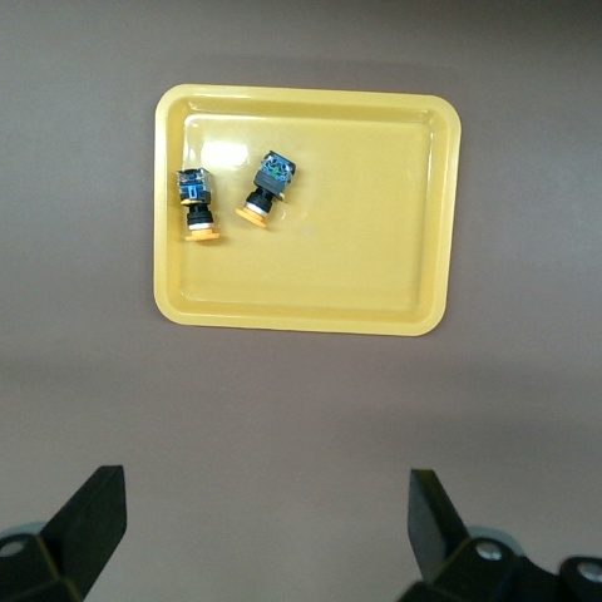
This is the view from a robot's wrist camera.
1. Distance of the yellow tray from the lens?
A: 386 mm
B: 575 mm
B
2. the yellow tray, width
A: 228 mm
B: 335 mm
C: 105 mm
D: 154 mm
B
